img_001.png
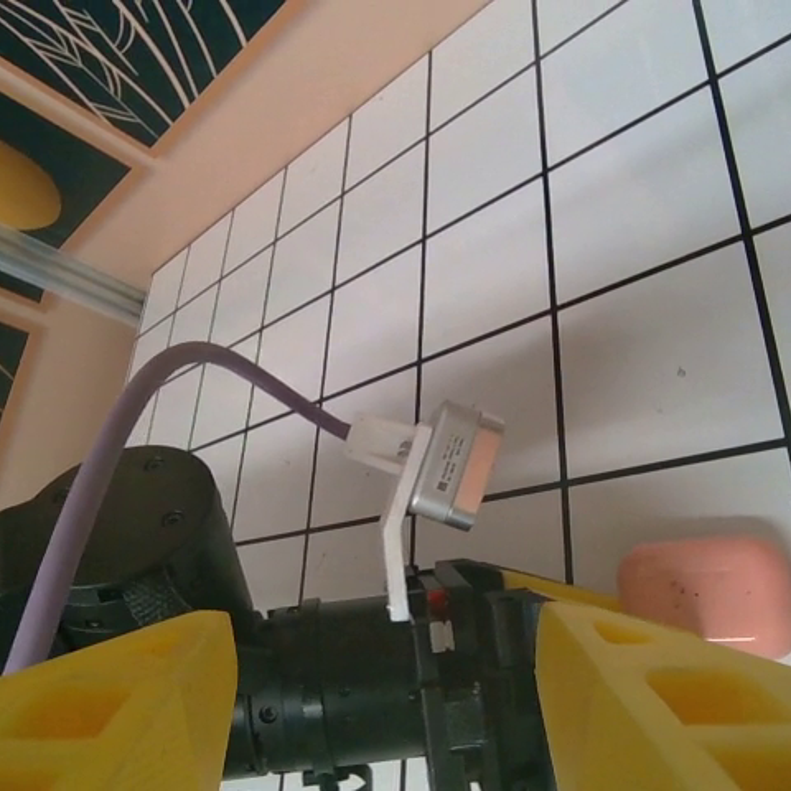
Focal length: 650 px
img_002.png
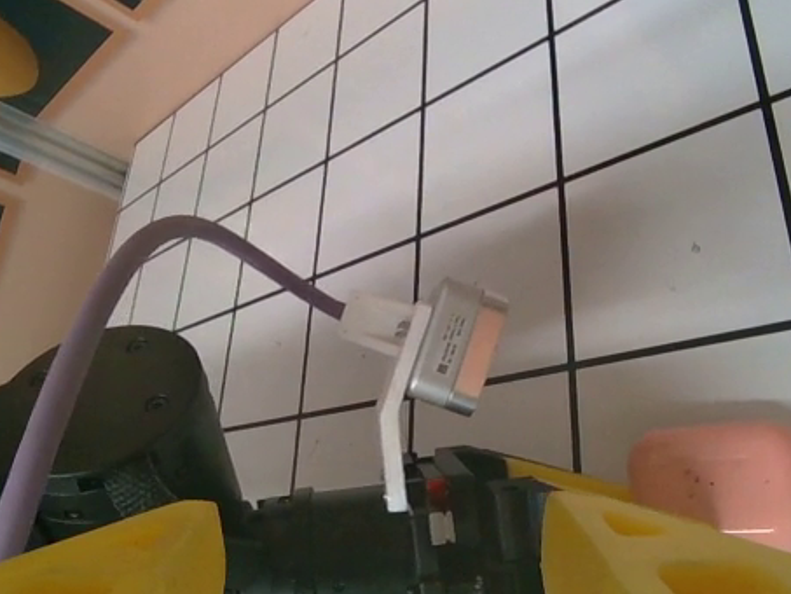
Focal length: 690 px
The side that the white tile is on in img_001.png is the right.
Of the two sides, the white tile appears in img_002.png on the right.
